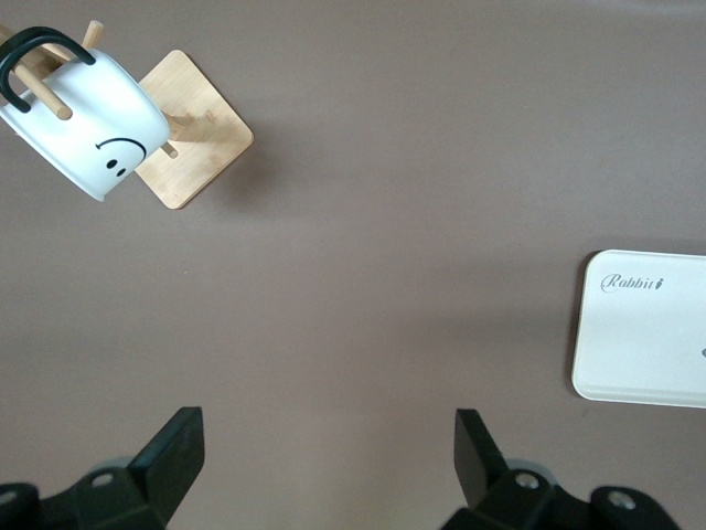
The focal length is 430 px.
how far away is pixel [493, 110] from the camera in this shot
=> About 588 mm.
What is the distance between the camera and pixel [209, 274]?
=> About 621 mm.
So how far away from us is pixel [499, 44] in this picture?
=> About 578 mm.
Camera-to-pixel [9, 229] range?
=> About 620 mm.
